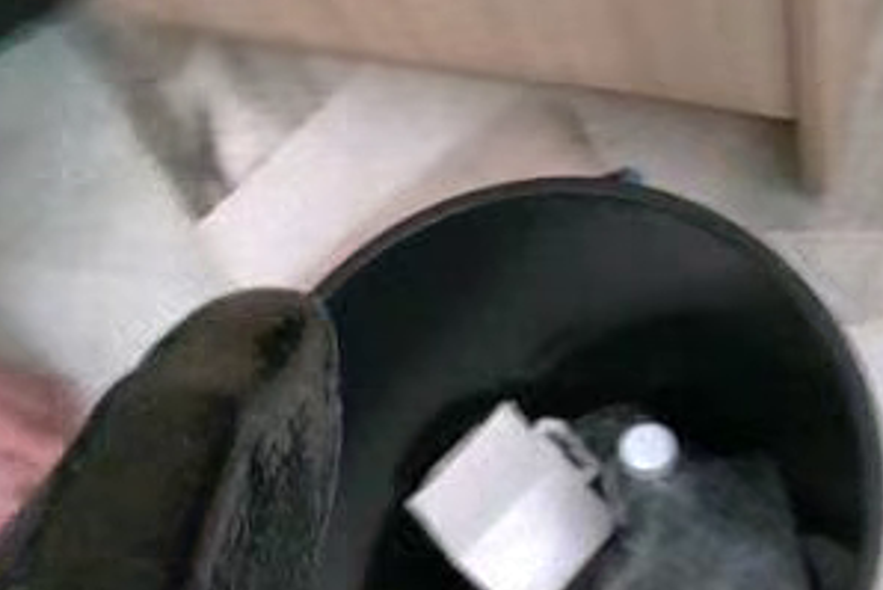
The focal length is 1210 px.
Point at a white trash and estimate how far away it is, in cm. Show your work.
Location: (511, 511)
Edge pixels: (458, 571), (582, 447)
Size in pixels = sqrt((582 - 458)**2 + (571 - 447)**2) = 175 px
Actual size ~ 9.1 cm
Depth = focal length * actual size / size in pixels = 1210 * 9.1 / 175 = 62.9 cm
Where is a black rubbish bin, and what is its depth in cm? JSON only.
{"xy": [591, 499], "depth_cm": 62.8}
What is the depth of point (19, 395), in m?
0.893
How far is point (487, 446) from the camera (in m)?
0.641
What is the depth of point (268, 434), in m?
0.076
